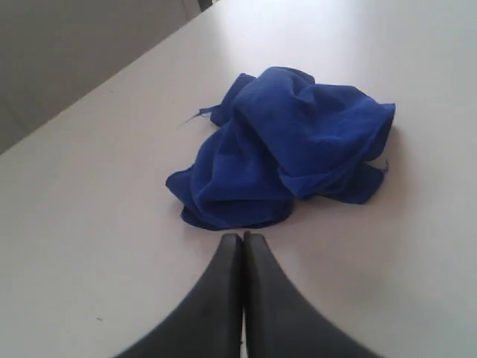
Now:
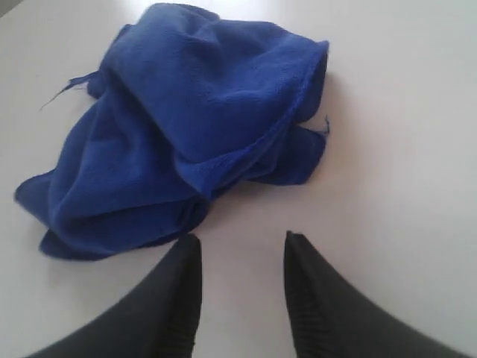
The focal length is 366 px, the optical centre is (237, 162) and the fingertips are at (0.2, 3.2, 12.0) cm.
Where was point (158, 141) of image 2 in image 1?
[266, 160]
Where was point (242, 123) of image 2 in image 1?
[326, 156]
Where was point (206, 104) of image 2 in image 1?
[305, 142]
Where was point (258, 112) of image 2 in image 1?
[338, 151]
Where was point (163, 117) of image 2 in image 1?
[274, 146]
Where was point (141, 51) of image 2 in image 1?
[264, 103]
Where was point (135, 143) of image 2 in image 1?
[251, 159]
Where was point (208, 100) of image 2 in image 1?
[307, 140]
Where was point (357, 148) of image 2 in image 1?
[407, 184]
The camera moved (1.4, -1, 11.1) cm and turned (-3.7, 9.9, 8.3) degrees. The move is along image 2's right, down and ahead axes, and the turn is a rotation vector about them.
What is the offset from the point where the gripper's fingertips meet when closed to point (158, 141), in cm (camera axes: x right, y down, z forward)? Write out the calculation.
In image 1: (266, 160)
Lens distortion: small
With the camera's turn undone = (266, 160) rotated by (3.7, -9.9, -8.3) degrees = (200, 137)
Parallax in x = 200 - 158 = 42 px
Pixels from centre = 200 - 237 = -37 px
Depth = (focal length * move right - pixels from centre * move ahead) / parallax = (366 * 1.4 - (-37) * 11.1) / 42 = (512.4 - (-410.7)) / 42 = 923.1 / 42 = 22.0 cm
Right of the camera = (x - centre x) * depth / focal length = (158 - 237) * 22.0 / 366 = -4.7 cm
Down from the camera = (y - centre y) * depth / focal length = (141 - 162) * 22.0 / 366 = -1.3 cm
Offset = (right, down, depth) - fingertips = (-4.7, -1.3, 22.0) - (0.2, 3.2, 12.0) = (-4.9, -4.5, 10.0) cm
Between the fingers? no
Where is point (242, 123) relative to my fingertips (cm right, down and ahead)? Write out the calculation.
In image 1: (326, 156)
Lens distortion: small
With the camera's turn undone = (326, 156) rotated by (3.7, -9.9, -8.3) degrees = (258, 125)
Parallax in x = 258 - 242 = 16 px
Pixels from centre = 258 - 237 = 21 px
Depth = (focal length * move right - pixels from centre * move ahead) / parallax = (366 * 1.4 - 21 * 11.1) / 16 = (512.4 - 233.1) / 16 = 279.3 / 16 = 17.5 cm
Right of the camera = (x - centre x) * depth / focal length = (242 - 237) * 17.5 / 366 = 0.2 cm
Down from the camera = (y - centre y) * depth / focal length = (123 - 162) * 17.5 / 366 = -1.9 cm
Offset = (right, down, depth) - fingertips = (0.2, -1.9, 17.5) - (0.2, 3.2, 12.0) = (0.0, -5.1, 5.5) cm
Between the fingers? no
